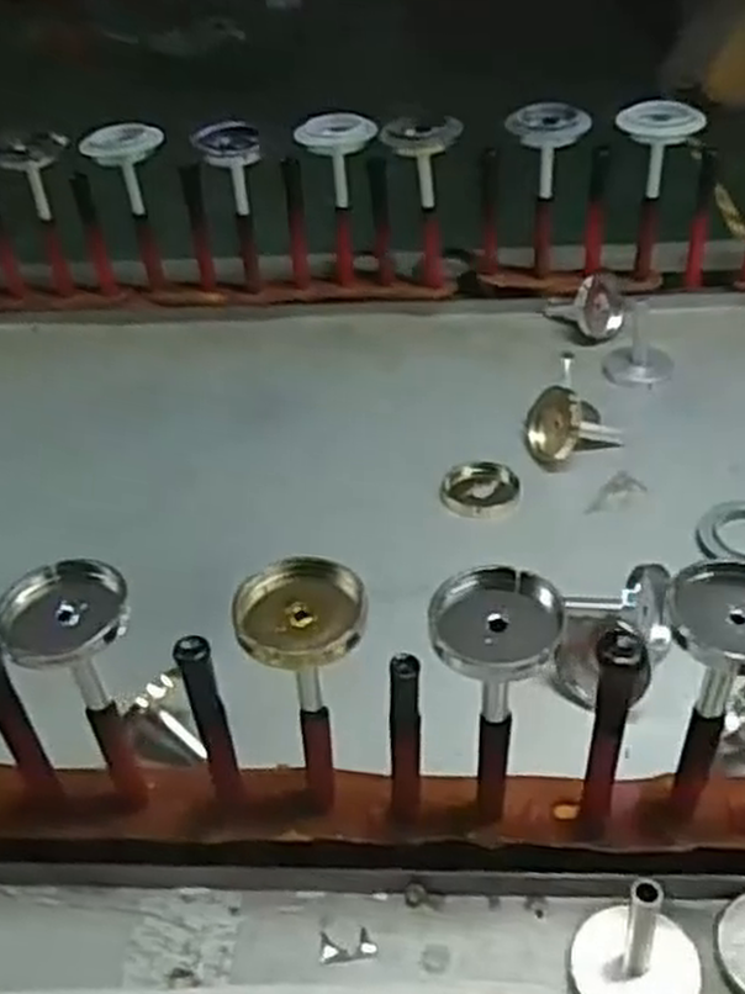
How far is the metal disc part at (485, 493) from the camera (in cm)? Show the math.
Endpoints: (439, 490), (521, 490)
Physical span: about 7.0 cm
Span in the image = 521 - 439 = 82 px
Focal length: about 980 px
Depth = focal length * physical span / span in the image = 980 * 7.0 / 82 = 83.7 cm
